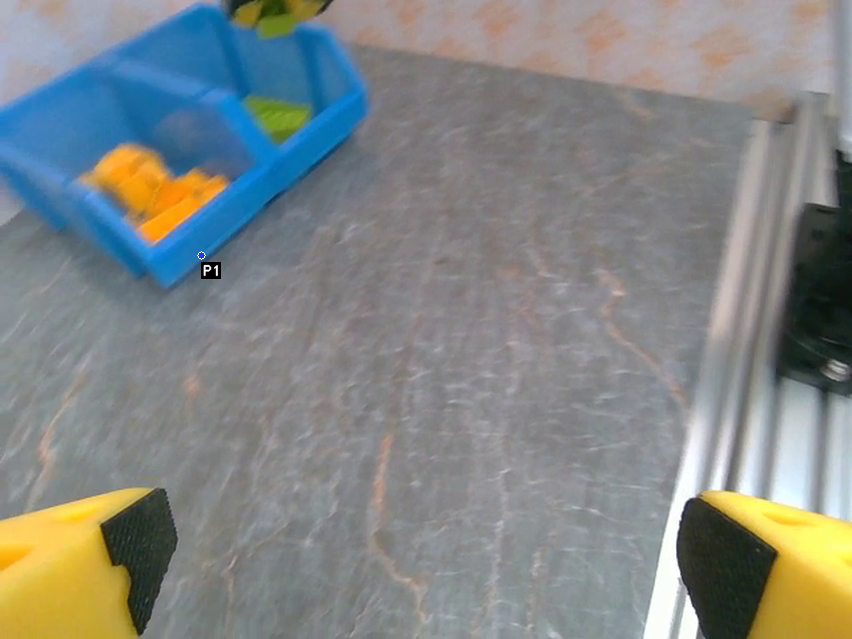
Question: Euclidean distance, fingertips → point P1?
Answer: 44.0 cm

